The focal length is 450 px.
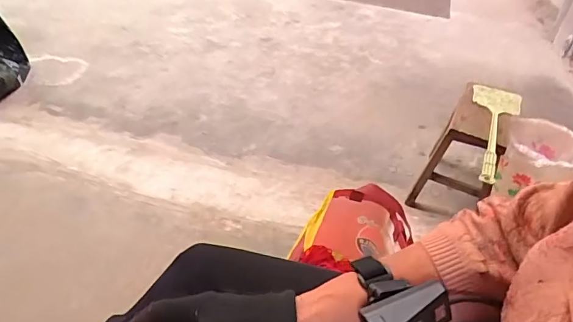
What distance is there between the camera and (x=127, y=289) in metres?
0.97

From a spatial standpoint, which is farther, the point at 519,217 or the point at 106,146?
the point at 106,146

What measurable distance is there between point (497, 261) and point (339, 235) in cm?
56.3

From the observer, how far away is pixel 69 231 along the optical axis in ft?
3.54

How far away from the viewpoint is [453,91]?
5.557 ft

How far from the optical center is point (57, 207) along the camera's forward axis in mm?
1126

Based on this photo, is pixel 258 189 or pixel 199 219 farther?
pixel 258 189

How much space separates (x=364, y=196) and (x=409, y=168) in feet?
2.05

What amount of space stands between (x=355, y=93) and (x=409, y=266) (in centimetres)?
132.1

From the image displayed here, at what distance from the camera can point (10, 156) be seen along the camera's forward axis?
1.29 m

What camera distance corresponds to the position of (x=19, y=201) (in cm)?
111.3

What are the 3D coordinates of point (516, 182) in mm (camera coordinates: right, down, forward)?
(606, 56, 1187)

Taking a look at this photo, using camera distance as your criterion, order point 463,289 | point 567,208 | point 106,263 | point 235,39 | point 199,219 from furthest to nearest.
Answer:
point 235,39
point 199,219
point 106,263
point 463,289
point 567,208

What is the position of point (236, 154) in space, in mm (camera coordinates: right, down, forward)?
(-160, -21, 1446)

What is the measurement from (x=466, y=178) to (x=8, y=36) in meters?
1.72

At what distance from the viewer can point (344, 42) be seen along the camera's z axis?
82.85 inches

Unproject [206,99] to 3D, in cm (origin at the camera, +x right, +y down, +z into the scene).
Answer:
(-29.6, -22.6, 165.8)

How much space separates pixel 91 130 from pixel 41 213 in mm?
442

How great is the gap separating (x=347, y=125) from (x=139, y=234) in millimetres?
787

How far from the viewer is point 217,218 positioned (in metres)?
1.18

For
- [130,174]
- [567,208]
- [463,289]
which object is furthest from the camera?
[130,174]

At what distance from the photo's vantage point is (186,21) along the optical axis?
2205 mm
